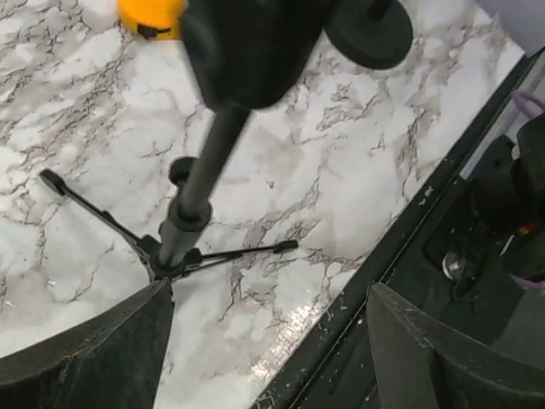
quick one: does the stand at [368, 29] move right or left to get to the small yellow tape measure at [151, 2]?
left

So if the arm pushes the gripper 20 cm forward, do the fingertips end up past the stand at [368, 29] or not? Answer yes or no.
no

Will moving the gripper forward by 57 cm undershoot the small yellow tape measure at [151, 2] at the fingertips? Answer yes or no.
no

